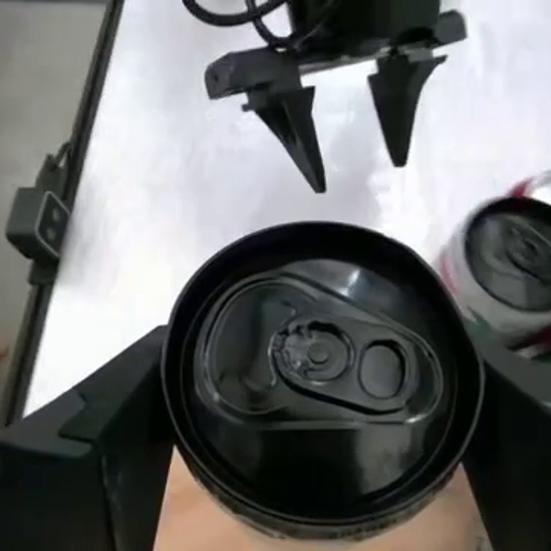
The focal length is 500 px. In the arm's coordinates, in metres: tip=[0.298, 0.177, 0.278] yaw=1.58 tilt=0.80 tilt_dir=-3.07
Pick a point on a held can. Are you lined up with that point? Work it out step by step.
Held can: pixel (312, 365)
Going straight down, the gripper lands at: (312, 361)
Offset right in the picture ≈ -0.001 m
Offset up in the picture ≈ -0.005 m
Picture right, in the arm's axes = (cos(yaw), sin(yaw)) = (cos(1.58), sin(1.58)) = (-0.009, 1.000)
Picture up, in the arm's axes = (-sin(yaw), cos(yaw)) = (-1.000, -0.009)
Move = offset right × picture right + offset up × picture up = -0.001 × (-0.009, 1.000) + (-0.005) × (-1.000, -0.009) = (0.005, -0.001) m
Target = tip + move = (0.298, 0.177) + (0.005, -0.001) = (0.303, 0.176) m
Length of the move = √(0.005² + (-0.001)²) = 0.005 m
Lined up (within 0.02 m)? 0.005 < 0.02, so yes
